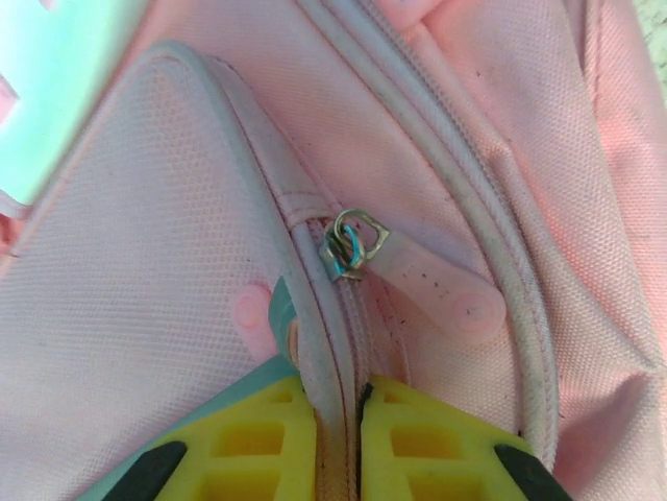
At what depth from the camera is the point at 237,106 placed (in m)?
0.10

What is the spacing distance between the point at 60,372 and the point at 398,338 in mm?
114

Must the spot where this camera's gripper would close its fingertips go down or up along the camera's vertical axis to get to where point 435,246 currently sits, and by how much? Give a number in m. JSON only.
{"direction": "up", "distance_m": 0.035}

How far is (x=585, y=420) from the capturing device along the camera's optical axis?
91 mm

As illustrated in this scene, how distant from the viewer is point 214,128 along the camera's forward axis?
0.313 feet

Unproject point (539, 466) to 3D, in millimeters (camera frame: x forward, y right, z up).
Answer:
(57, 29, -31)

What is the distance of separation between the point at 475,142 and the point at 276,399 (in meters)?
0.07

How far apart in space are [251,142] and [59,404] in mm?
114

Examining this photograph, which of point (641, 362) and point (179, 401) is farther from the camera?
point (179, 401)

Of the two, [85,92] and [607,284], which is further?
[85,92]

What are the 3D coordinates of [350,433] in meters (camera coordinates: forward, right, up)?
(0.074, 0.003, -0.034)

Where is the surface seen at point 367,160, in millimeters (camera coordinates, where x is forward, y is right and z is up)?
(95, 8, 21)

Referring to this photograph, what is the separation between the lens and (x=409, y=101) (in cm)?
8.9

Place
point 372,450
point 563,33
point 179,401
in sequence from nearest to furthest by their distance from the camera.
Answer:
1. point 372,450
2. point 563,33
3. point 179,401

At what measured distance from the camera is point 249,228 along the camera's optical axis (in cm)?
9.2

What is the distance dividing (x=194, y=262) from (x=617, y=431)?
106 millimetres

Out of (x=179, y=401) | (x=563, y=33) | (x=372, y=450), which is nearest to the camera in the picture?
(x=372, y=450)

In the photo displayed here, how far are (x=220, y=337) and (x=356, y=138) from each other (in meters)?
0.06

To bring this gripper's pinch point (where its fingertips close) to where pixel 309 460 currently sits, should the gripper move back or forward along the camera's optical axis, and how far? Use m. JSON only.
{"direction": "back", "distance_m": 0.034}

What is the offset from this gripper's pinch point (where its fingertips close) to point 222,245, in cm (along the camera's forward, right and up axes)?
(0.6, -2.8, 3.5)

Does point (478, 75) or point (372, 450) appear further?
point (478, 75)

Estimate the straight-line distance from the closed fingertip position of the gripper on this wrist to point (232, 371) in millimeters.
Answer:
28

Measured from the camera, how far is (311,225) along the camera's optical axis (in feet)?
0.28

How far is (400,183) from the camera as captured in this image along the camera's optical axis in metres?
0.09

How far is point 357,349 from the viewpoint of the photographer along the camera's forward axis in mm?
81

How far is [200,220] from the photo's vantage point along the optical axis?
0.334 ft

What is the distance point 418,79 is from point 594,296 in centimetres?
6.0
